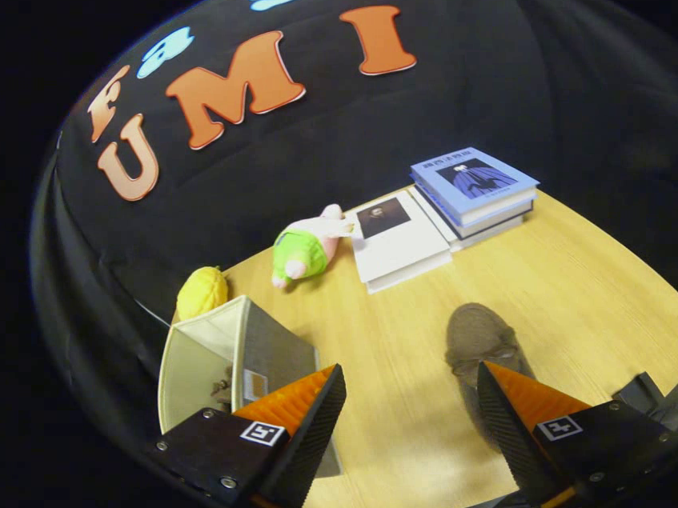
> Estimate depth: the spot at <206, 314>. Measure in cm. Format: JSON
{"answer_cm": 32.4}
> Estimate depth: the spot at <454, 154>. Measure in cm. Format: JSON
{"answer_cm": 52.2}
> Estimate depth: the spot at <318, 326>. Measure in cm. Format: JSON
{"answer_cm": 43.3}
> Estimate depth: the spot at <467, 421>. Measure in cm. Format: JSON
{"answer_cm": 20.8}
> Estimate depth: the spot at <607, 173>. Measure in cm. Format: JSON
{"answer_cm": 45.3}
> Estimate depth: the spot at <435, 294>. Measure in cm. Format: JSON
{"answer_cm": 37.7}
